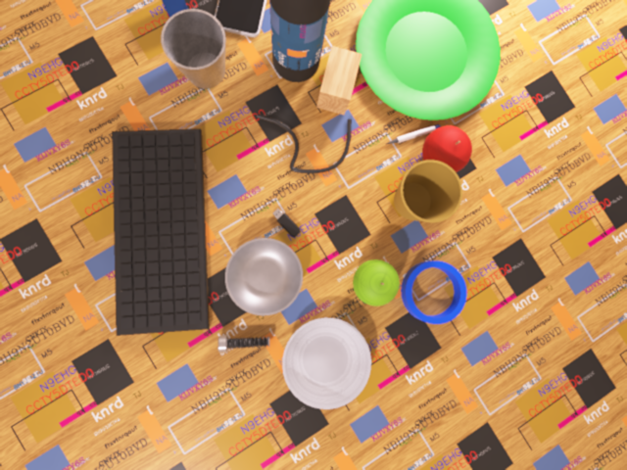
Depth to the surface at <433, 265>, please.
A) 86.9 cm B) 59.7 cm C) 126.3 cm
B
quick q: the cup at <196, 46> under 99 cm from the cam?
A) Yes B) No
A
What's the depth of the bolt at <240, 343> in this frame?
A) 57.2 cm B) 26.9 cm C) 39.2 cm
A
Is the gap between the camera and the surface at <258, 259> smaller than 100 cm?
A) Yes B) No
A
What is the Euclidean distance between the bolt at <240, 343> and the block at <338, 80>?
A) 93.9 cm B) 61.9 cm C) 26.9 cm D) 40.8 cm
D
What's the camera depth reading for the block at <338, 80>?
A) 85.6 cm B) 57.5 cm
B
